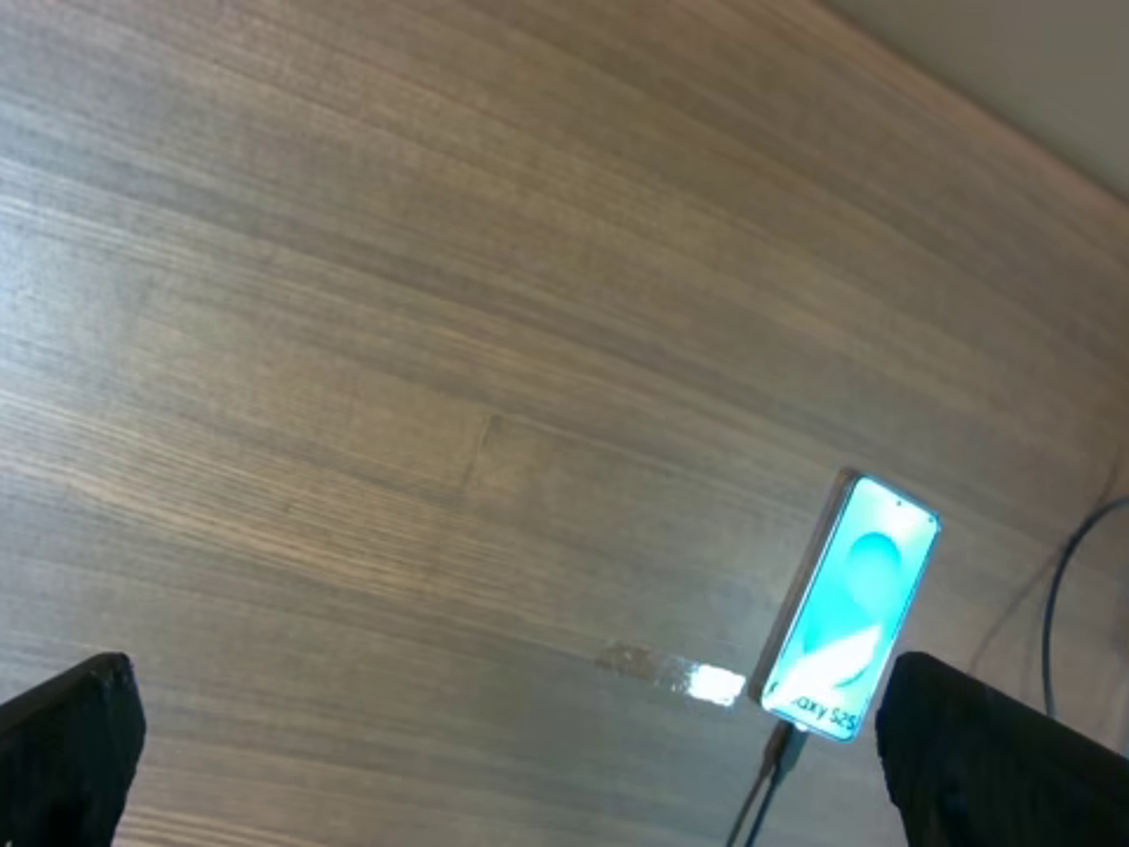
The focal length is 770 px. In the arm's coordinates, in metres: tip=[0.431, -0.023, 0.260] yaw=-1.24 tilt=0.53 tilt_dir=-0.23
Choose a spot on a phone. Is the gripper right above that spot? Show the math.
Phone: pixel (878, 539)
Spot straight below the gripper: (341, 490)
Gap right in the image ≈ 0.306 m
Gap up in the image ≈ -0.036 m
Image right, in the arm's axes = (cos(yaw), sin(yaw)) = (cos(-1.24), sin(-1.24)) = (0.325, -0.946)
Image up, in the arm's axes = (-sin(yaw), cos(yaw)) = (0.946, 0.325)
Move = gap right · image right + gap up · image up = 0.306 · (0.325, -0.946) + (-0.036) · (0.946, 0.325) = (0.065, -0.301) m
Goal = tip + move = (0.431, -0.023) + (0.065, -0.301) = (0.496, -0.324) m
Distance to move = √(0.065² + (-0.301)²) = 0.308 m
Lined up (within 0.02 m)? 0.308 ≥ 0.02, so no
